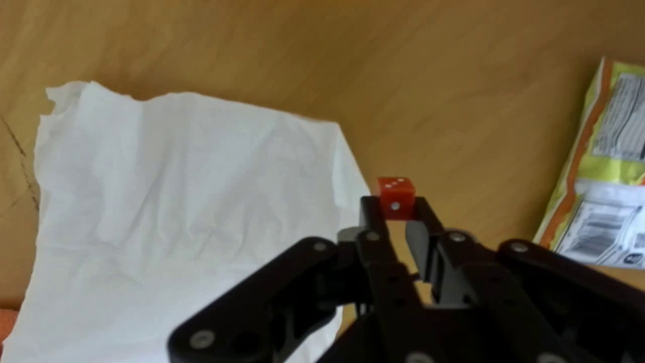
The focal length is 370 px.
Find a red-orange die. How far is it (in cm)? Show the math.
Pixel: (396, 198)
Opposite edges: (396, 177), (396, 220)
Size in pixels = 220 - 177 = 43 px
Physical size ≈ 2.0 cm
Depth = focal length * physical size / size in pixels = 370 * 2.0 / 43 = 17.2 cm
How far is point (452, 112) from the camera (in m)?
0.207
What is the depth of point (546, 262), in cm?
11.2
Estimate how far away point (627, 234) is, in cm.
22.6
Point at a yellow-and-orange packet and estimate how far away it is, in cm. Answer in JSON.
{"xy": [604, 166], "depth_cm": 21.0}
